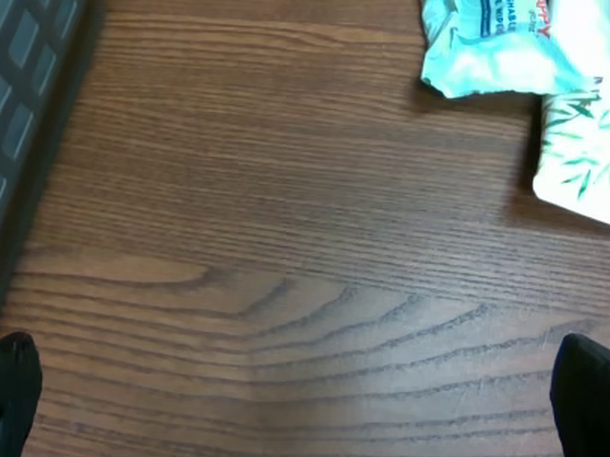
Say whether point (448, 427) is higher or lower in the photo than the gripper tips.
lower
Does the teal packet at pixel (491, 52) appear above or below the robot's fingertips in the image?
above
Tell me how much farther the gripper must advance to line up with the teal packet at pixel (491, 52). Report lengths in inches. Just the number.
7.2
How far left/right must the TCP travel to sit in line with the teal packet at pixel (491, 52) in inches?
4.1 to the right
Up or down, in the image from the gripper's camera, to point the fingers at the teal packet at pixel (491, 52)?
up
